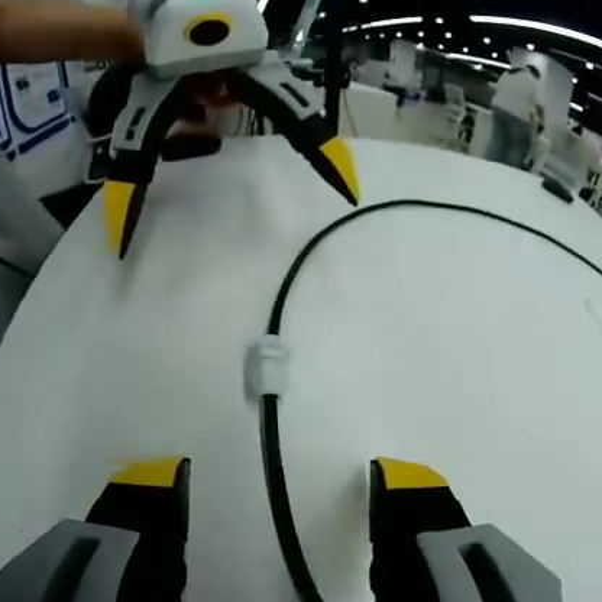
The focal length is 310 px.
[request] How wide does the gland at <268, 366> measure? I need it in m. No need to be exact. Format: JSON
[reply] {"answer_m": 0.02}
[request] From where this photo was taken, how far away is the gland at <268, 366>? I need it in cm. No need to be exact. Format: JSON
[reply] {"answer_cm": 15}
